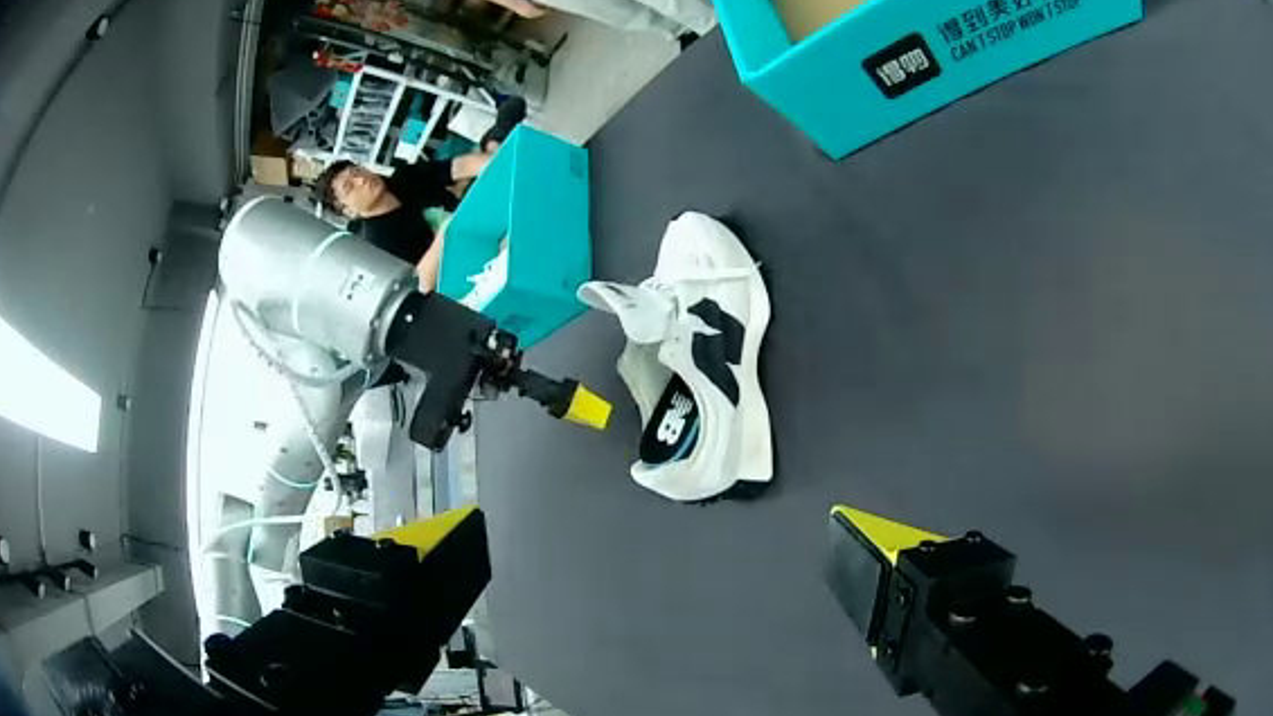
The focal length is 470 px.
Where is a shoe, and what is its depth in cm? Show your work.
Location: (704, 363)
Opposite edges: (625, 378), (763, 338)
Size in pixels = sqrt((763 - 625)**2 + (378 - 338)**2) = 144 px
True size ~ 13.5 cm
Distance from the camera = focal length * true size / size in pixels = 470 * 13.5 / 144 = 44.1 cm
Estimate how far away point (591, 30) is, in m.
2.750
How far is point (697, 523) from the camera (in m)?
0.474
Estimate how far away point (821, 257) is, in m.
0.409
